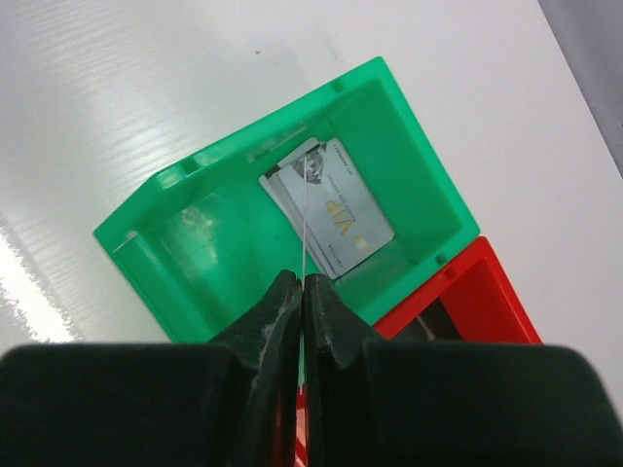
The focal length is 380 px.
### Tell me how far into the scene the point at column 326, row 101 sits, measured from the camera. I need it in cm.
Estimated at 19.4cm.

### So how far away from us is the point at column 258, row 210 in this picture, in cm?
The depth is 25.6cm.

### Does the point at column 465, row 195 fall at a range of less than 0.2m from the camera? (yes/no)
No

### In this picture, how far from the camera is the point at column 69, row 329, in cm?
Maybe 22.0cm.

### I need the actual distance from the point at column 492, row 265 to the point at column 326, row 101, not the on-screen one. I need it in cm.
Around 13.3cm, point to point.

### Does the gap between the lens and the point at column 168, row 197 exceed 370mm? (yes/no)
No

